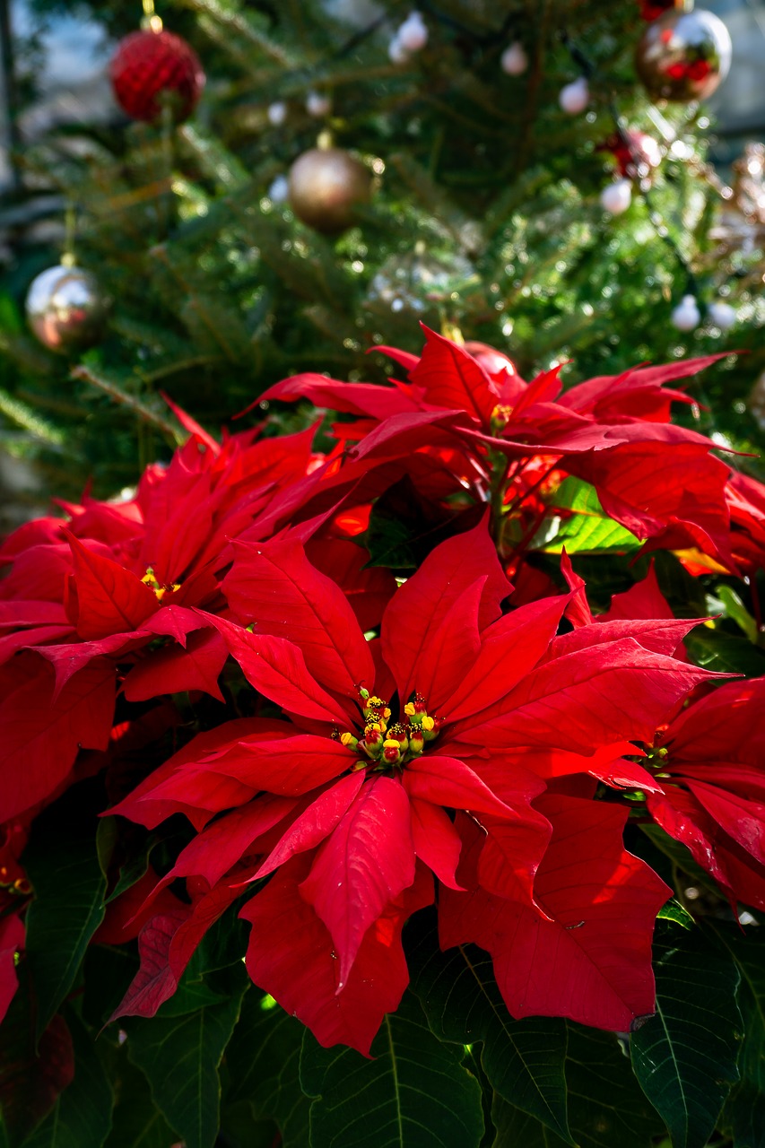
Question: Find the true width of the poinsettia at x=415, y=782. [centimeters] Say it as you would aloud.
Answer: Twenty-two centimetres.

Question: between the green leaf at x=60, y=904 and the red bract leaf at x=584, y=700 which is further from camera
Answer: The green leaf.

